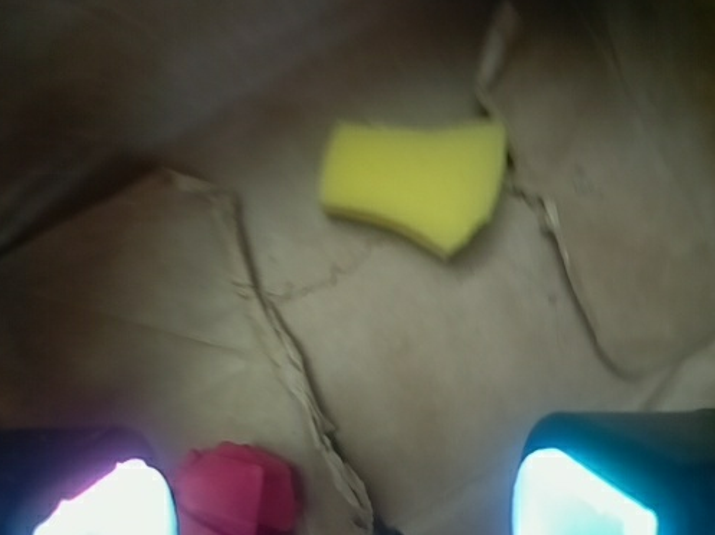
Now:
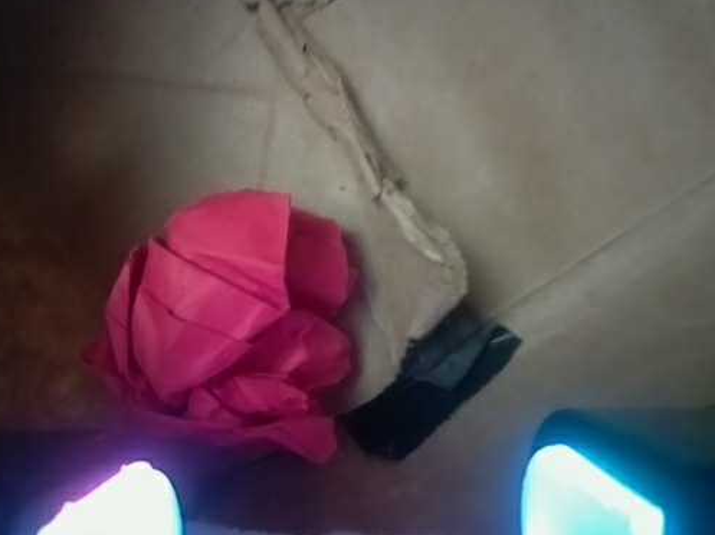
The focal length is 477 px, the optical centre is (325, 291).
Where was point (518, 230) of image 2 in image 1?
[415, 466]
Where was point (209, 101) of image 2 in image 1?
[202, 352]
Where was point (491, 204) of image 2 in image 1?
[397, 447]
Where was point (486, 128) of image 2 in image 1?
[397, 394]
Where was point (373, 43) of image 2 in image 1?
[325, 327]
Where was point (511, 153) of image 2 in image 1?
[413, 412]
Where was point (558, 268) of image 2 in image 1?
[440, 494]
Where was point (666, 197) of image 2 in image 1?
[514, 451]
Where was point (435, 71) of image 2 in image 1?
[365, 351]
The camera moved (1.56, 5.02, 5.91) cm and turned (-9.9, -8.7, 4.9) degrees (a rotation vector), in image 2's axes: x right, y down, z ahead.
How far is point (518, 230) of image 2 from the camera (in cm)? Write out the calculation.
In image 1: (415, 466)
Lens distortion: small
Without the rotation = (415, 466) rotated by (9.9, 8.7, -4.9) degrees = (498, 371)
Parallax in y = 371 − 230 = 141 px
Pixels from centre = 371 − 291 = 80 px
Depth = (focal length × move down − pixels from centre × move ahead) / parallax = (477 × 5.02 − 80 × 5.91) / 141 = (2394.54 − 472.8) / 141 = 1921.74 / 141 = 13.6 cm
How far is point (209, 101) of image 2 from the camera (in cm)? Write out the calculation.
In image 1: (202, 352)
Lens distortion: small
Without the rotation = (202, 352) rotated by (9.9, 8.7, -4.9) degrees = (280, 276)
Parallax in y = 276 − 101 = 175 px
Pixels from centre = 276 − 291 = -15 px
Depth = (focal length × move down − pixels from centre × move ahead) / parallax = (477 × 5.02 − (-15) × 5.91) / 175 = (2394.54 − (-88.65)) / 175 = 2483.19 / 175 = 14.2 cm
